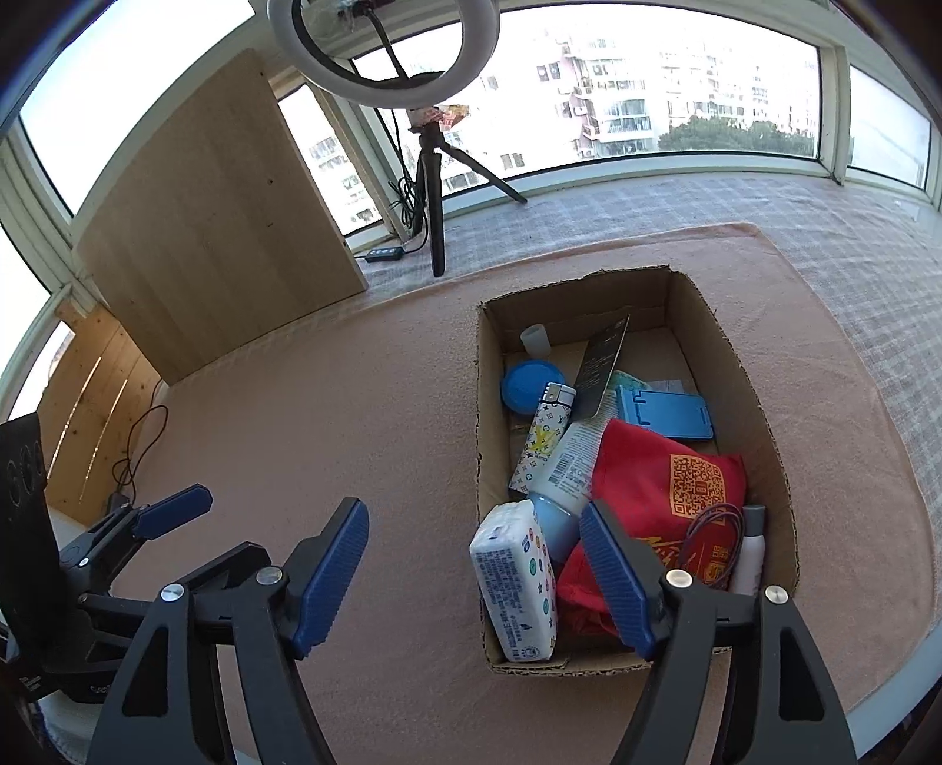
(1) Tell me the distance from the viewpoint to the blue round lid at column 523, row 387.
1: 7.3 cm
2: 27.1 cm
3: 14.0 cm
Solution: 2
